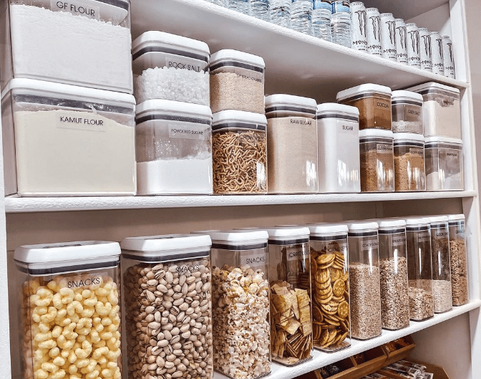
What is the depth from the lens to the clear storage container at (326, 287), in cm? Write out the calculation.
Opposite edges: (328, 223), (331, 351)
Real size parallel to the image plane: about 37.9 cm
Size in the image = sqrt((331 - 328)^2 + (351 - 223)^2) = 128 px
Focal length: about 460 px
Distance = focal length * real size / size in the image = 460 * 37.9 / 128 = 136.2 cm
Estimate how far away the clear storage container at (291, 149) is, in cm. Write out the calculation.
Opposite edges: (290, 95), (292, 193)
Real size parallel to the image plane: about 27.9 cm
Size in the image = sqrt((292 - 290)^2 + (193 - 95)^2) = 98 px
Distance = focal length * real size / size in the image = 460 * 27.9 / 98 = 131.0 cm
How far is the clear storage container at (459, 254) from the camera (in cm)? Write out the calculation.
Opposite edges: (456, 214), (460, 305)
Real size parallel to the image plane: about 35.6 cm
Size in the image = sqrt((460 - 456)^2 + (305 - 214)^2) = 91 px
Distance = focal length * real size / size in the image = 460 * 35.6 / 91 = 180.0 cm
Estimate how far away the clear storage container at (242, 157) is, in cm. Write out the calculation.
Opposite edges: (239, 110), (240, 194)
Real size parallel to the image plane: about 21.5 cm
Size in the image = sqrt((240 - 239)^2 + (194 - 110)^2) = 84 px
Distance = focal length * real size / size in the image = 460 * 21.5 / 84 = 117.7 cm
